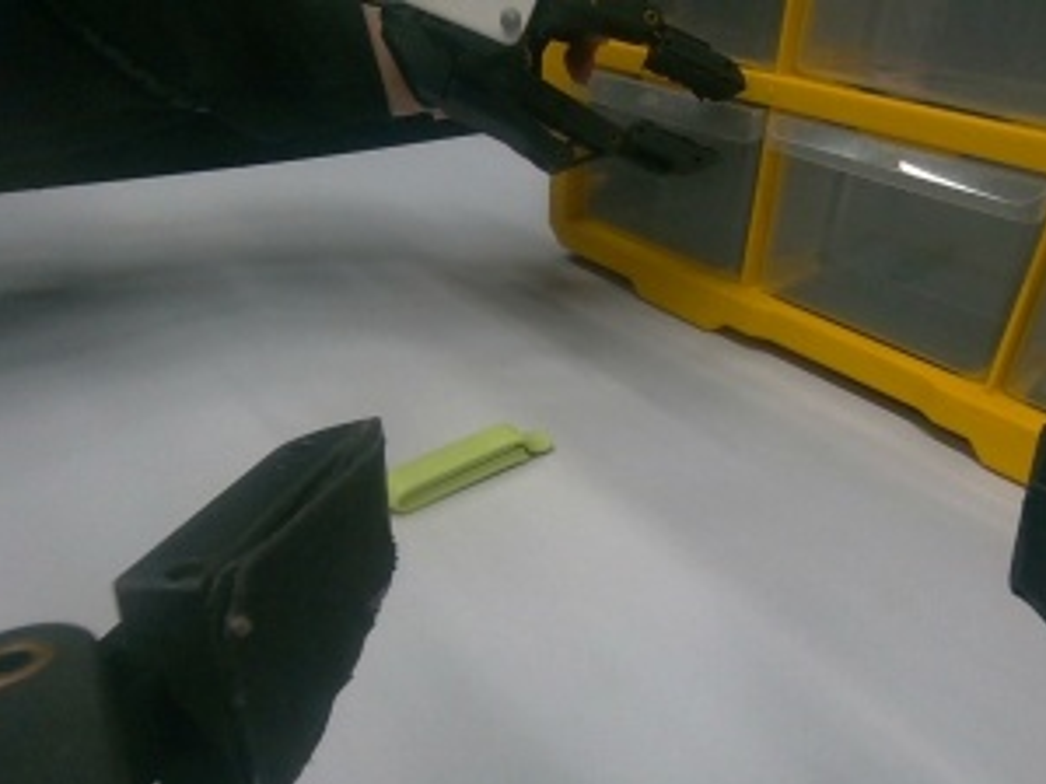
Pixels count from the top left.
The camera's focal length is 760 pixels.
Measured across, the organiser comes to seventy-six millimetres.
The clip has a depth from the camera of two hundred sixty-one millimetres.
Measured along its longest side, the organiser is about one hundred seven millimetres.
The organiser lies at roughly two hundred seventy-four millimetres from the camera.
